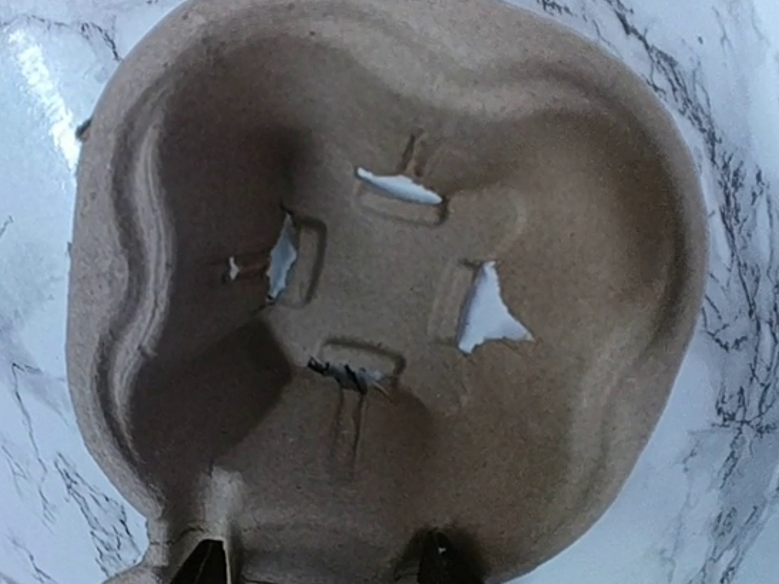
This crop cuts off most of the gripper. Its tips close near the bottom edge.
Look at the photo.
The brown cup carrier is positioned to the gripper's right.
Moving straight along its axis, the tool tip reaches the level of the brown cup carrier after 35 mm.
